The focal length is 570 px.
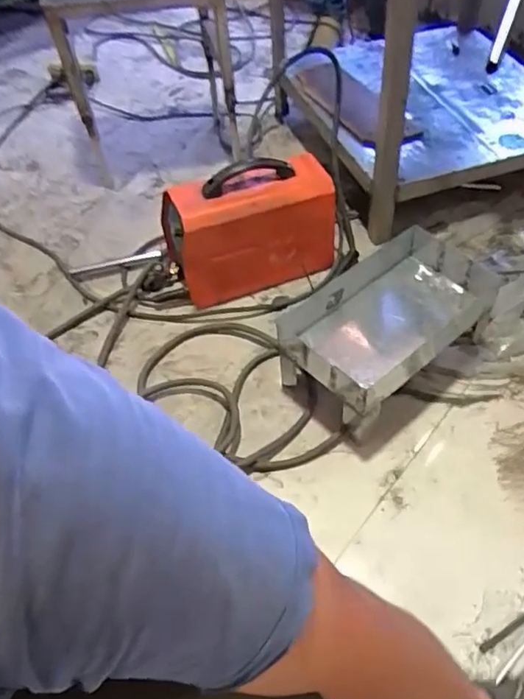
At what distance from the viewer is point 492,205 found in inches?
56.20

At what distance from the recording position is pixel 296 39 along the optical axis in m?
2.06

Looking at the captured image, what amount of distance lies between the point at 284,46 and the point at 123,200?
2.845 ft

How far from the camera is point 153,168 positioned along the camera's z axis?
1.57 meters

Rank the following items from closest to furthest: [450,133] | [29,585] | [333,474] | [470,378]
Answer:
[29,585]
[333,474]
[470,378]
[450,133]

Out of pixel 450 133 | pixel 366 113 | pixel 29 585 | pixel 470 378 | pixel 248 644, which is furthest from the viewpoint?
pixel 366 113

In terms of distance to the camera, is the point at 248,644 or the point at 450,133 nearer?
the point at 248,644

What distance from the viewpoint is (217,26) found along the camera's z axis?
4.539 feet

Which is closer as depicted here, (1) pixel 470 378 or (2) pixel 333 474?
(2) pixel 333 474

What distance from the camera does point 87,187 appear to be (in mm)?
1527

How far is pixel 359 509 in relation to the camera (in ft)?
3.01

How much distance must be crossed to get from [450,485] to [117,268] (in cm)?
83.8

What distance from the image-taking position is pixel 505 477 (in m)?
0.93

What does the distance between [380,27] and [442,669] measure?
1.88m

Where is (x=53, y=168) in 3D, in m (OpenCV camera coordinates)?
(-0.493, -0.425, 1.570)

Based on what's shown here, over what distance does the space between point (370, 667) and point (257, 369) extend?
768mm

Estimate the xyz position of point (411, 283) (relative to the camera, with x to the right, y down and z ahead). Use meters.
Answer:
(0.297, -0.124, 1.126)

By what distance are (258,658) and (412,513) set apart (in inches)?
26.25

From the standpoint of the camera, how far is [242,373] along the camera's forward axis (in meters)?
1.14

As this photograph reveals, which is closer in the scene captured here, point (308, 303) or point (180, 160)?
point (308, 303)

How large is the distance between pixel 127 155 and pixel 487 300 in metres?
1.00

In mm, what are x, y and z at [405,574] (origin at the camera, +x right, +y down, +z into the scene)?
(225, 354, 837)

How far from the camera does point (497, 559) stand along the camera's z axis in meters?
0.84
